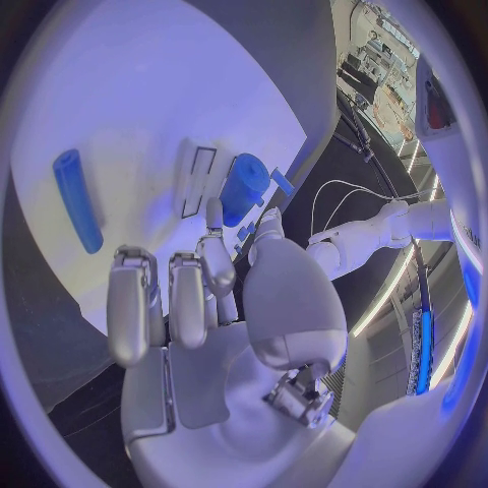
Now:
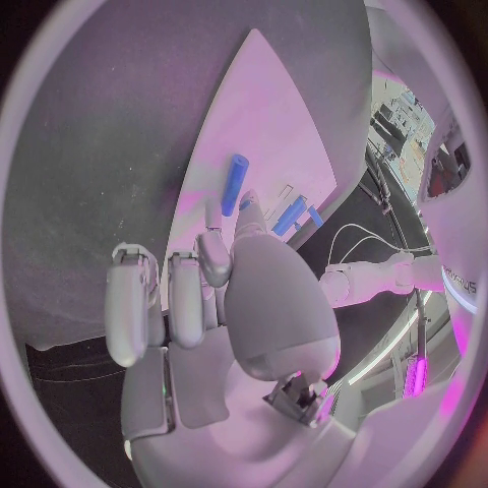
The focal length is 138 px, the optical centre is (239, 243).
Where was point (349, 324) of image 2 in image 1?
[345, 284]
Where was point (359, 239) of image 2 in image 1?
[343, 195]
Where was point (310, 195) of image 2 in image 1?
[267, 159]
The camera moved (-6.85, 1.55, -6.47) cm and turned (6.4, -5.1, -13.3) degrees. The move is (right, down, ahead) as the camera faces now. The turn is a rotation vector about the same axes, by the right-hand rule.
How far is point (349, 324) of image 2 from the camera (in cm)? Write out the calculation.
Same point in image 1: (345, 284)
Lens distortion: too large to triangulate
Depth: about 76.0 cm
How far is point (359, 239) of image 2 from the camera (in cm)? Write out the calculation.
Same point in image 1: (343, 195)
Lens distortion: too large to triangulate
Depth: about 59.0 cm
